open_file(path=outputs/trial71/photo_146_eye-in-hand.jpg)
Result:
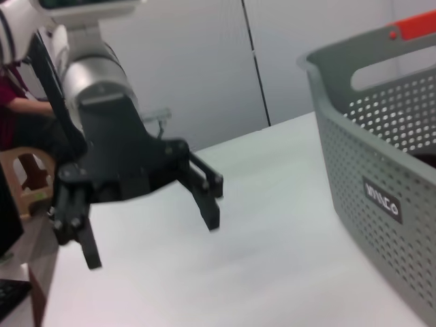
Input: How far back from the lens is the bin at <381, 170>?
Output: 31.6 cm
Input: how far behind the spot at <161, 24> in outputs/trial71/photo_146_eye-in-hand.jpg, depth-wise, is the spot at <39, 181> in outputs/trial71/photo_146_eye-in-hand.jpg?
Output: 177.2 cm
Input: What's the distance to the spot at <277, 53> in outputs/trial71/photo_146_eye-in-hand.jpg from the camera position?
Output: 86.4 cm
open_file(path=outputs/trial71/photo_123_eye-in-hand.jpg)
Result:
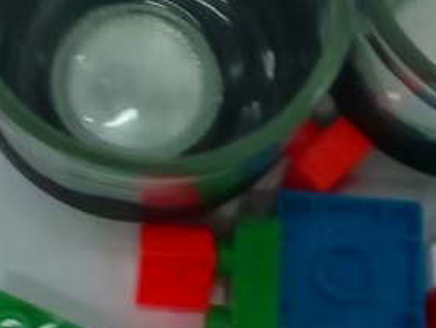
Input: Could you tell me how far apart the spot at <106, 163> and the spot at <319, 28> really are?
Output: 5.3 cm
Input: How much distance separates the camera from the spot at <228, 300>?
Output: 21.1 cm
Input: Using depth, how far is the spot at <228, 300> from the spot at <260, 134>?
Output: 4.6 cm
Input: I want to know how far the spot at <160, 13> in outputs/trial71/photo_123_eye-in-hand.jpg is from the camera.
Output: 22.8 cm
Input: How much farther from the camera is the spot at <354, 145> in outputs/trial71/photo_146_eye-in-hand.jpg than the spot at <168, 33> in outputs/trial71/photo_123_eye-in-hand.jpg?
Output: 11.9 cm
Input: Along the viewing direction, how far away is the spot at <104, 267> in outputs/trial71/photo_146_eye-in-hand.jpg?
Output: 53.8 cm
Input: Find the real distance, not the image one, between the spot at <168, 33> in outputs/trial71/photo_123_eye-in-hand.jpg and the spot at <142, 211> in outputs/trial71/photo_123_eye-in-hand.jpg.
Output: 5.1 cm
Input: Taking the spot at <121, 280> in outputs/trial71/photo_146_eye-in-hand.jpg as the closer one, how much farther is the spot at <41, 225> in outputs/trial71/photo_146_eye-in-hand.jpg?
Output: 189.0 cm
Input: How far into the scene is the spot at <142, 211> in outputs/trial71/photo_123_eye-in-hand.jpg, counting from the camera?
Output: 20.2 cm
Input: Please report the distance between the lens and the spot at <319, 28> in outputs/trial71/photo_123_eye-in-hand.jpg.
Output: 19.7 cm
